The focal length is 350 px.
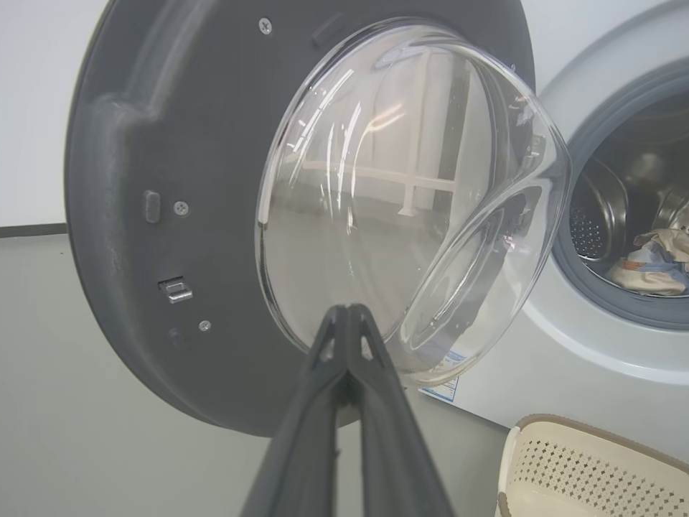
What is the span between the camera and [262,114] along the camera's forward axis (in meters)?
0.185

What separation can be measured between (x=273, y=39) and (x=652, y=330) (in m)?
0.557

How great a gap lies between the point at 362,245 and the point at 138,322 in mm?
129

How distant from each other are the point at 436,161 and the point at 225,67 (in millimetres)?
125

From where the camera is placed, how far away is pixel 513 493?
1.677 feet

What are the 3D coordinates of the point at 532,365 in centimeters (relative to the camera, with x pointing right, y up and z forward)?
(29.1, -16.5, 52.9)

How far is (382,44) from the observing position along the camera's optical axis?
18.7 cm

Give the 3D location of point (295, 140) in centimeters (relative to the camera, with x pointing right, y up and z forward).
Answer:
(-2.6, 6.4, 18.9)

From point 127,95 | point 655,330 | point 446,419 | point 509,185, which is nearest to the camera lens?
point 127,95

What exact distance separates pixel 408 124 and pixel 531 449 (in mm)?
523

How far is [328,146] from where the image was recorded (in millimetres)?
189

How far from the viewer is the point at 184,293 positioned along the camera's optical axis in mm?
195

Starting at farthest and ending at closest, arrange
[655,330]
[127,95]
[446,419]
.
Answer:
[446,419]
[655,330]
[127,95]

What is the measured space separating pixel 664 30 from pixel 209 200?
1.496 feet

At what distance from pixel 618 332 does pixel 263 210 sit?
514 mm

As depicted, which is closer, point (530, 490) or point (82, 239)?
point (82, 239)

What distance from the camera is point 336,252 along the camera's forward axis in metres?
0.210

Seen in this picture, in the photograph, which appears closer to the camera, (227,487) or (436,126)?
(436,126)

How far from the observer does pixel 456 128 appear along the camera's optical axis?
210 millimetres

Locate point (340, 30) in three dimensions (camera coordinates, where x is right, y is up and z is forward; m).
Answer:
(-0.002, 0.126, 0.190)

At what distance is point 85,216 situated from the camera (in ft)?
0.542

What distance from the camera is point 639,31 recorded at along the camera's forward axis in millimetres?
325
